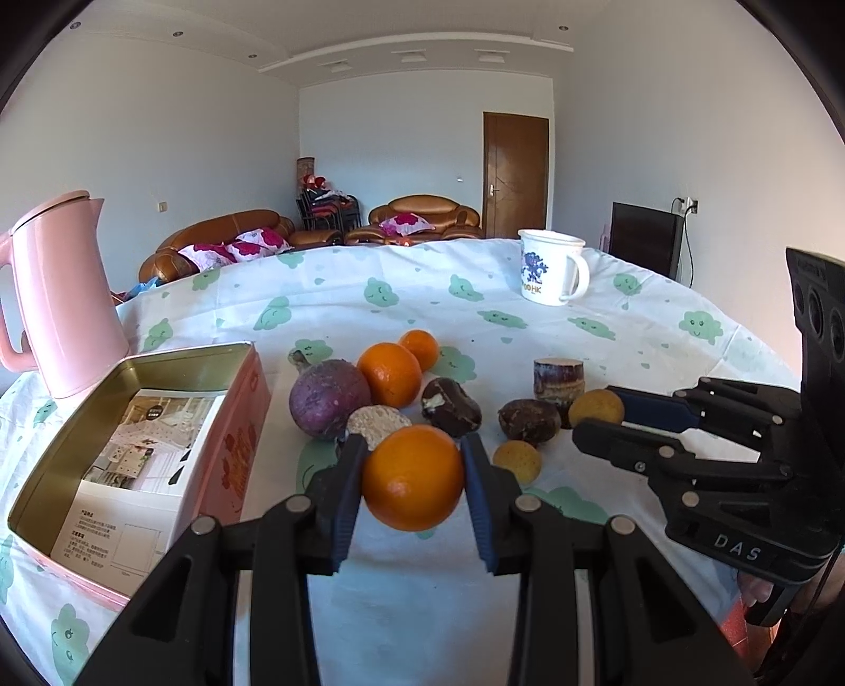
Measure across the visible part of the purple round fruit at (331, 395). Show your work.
Physical size ≈ 4.9 cm
Opposite edges: (289, 394), (371, 397)
Size in pixels = √((371 - 289)² + (397 - 394)²) = 82 px
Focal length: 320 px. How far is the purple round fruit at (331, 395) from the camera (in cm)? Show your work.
Depth = focal length × physical size / size in pixels = 320 × 4.9 / 82 = 19.1 cm
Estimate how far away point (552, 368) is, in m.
0.20
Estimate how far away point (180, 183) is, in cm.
201.6
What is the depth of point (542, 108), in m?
3.02
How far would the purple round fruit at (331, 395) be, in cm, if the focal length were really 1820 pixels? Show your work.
Depth = focal length × physical size / size in pixels = 1820 × 4.9 / 82 = 108.8 cm
